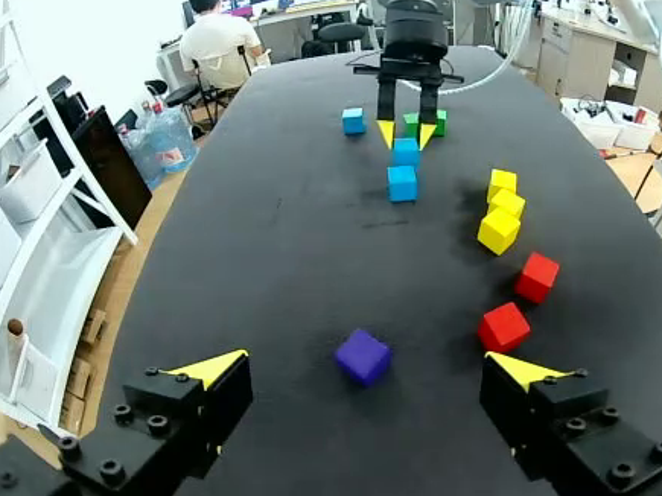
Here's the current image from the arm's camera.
**In comparison to the purple cube at (361,355), how is the blue cube at (402,178) placed relative to the camera: closer or farther?**
Farther

**camera-relative depth of the blue cube at (402,178) versus the red cube at (504,327): farther or closer?**
Farther

**As the frame is displayed, does the yellow cube at (499,228) sit down or up from the red cube at (504,327)?**
Up

**To get to the red cube at (504,327), must the blue cube at (402,178) move right or left in the picture?**
Right

**From what you can see, is the purple cube at (361,355) narrow enough to fit between fingers opened to 2 centimeters? Write 1 for yes and 0 for no.**
0

